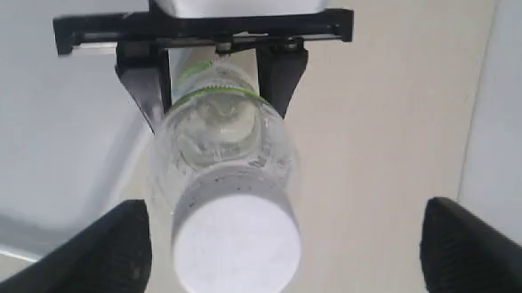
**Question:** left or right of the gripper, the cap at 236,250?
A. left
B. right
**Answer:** A.

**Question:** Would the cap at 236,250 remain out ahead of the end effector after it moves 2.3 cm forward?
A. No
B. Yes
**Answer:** A.

